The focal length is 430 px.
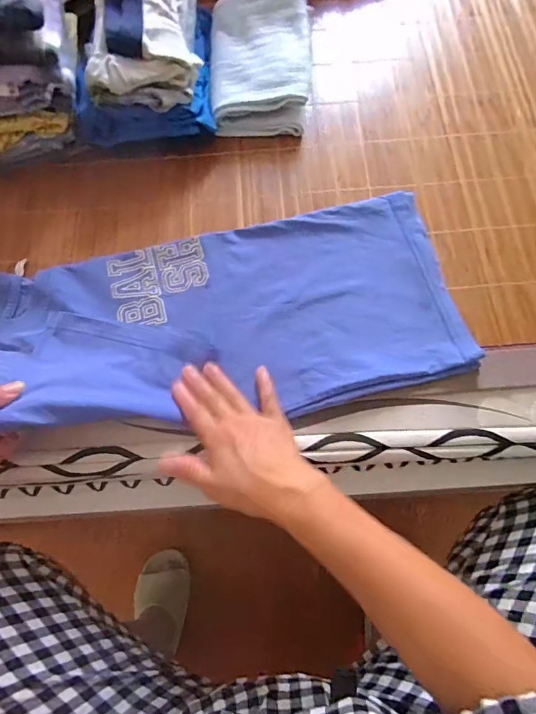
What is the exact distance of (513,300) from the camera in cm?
46.1

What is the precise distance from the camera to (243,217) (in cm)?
50.6

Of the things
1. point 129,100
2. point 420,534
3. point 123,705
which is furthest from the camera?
point 420,534

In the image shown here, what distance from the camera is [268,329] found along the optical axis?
447mm

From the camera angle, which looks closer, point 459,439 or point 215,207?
point 459,439

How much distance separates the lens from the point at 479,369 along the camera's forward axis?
430mm

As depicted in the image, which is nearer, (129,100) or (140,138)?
(129,100)

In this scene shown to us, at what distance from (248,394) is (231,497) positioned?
0.109 m

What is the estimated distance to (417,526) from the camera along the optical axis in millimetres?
778

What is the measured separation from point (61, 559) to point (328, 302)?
2.213ft

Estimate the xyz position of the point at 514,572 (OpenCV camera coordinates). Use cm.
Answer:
(23.4, 20.5, 39.8)

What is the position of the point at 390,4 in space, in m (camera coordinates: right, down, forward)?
(0.179, -0.514, 0.647)

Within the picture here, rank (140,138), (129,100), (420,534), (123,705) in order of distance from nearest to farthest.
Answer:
(123,705)
(129,100)
(140,138)
(420,534)

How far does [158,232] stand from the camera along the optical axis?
50.5cm

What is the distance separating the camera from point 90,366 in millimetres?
415

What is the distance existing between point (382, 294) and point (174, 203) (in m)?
0.267

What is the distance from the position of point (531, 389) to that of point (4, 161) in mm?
637

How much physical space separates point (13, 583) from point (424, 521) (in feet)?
2.147

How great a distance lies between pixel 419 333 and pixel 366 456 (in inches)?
5.53

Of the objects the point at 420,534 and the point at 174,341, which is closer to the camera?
the point at 174,341

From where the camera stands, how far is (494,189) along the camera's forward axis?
1.704 ft

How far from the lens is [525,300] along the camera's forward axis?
0.462m

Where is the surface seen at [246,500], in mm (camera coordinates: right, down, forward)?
(-17, 116, 338)
